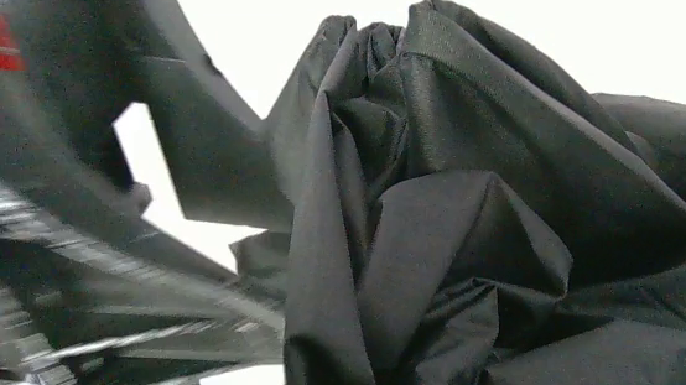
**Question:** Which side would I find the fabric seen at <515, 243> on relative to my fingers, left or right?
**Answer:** right

